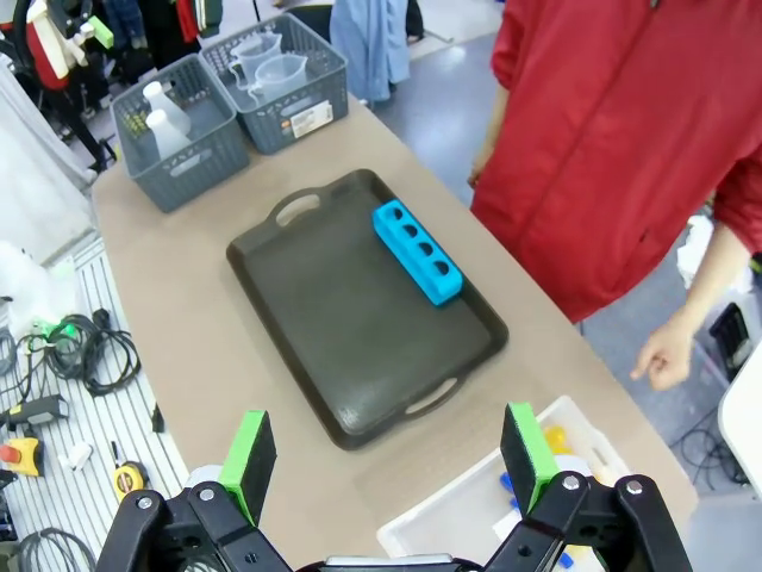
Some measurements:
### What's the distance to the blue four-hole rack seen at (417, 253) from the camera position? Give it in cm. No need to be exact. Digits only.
63

